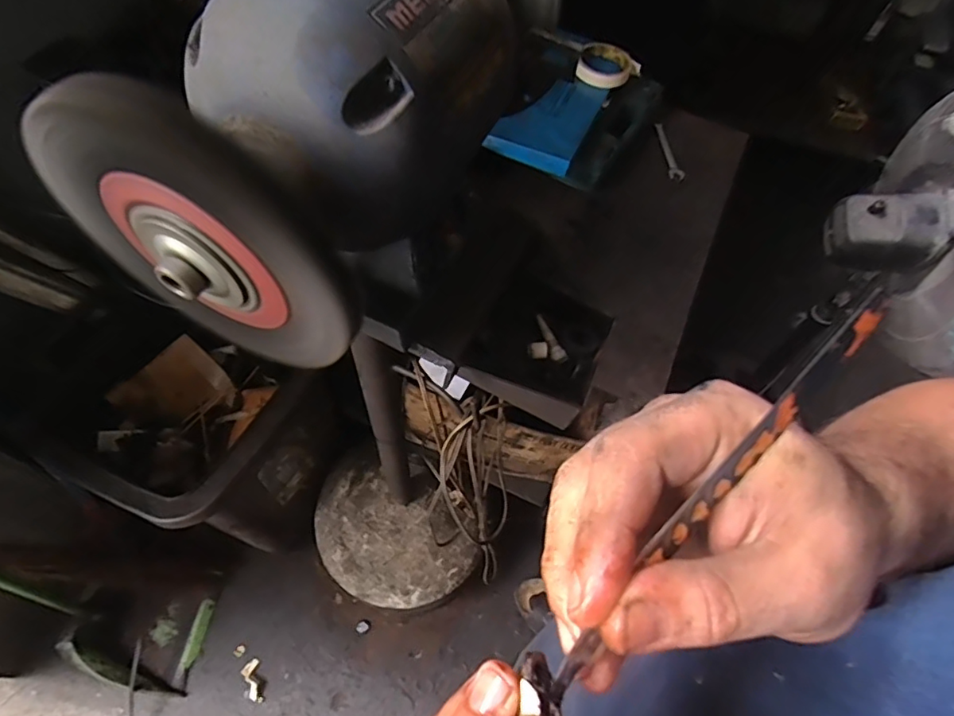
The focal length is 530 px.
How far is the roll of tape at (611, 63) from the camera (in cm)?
85.7
